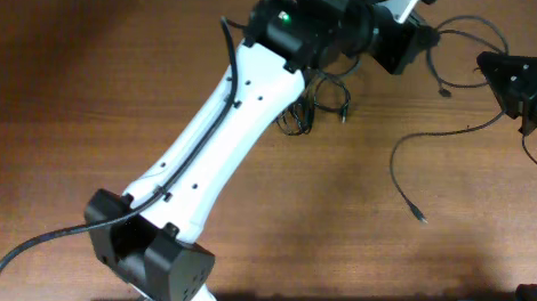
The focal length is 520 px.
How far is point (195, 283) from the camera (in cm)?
47.7
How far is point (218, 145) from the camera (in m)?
0.441
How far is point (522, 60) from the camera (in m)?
0.632
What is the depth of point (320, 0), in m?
0.517
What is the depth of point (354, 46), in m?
0.573
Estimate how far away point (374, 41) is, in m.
0.580
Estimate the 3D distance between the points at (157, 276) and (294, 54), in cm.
21.7
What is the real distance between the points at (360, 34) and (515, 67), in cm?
21.6
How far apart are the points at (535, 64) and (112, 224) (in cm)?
48.5
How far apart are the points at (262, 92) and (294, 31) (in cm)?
6.4
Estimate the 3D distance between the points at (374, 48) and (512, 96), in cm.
16.6
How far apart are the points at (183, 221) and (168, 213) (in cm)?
1.4
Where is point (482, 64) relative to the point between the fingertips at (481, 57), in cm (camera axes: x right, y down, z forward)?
-0.2, 0.9, -1.1
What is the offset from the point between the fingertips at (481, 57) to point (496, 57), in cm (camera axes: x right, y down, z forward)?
1.5, 0.1, -1.4
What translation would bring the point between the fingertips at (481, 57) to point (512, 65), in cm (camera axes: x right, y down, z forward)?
3.1, 1.2, -2.4
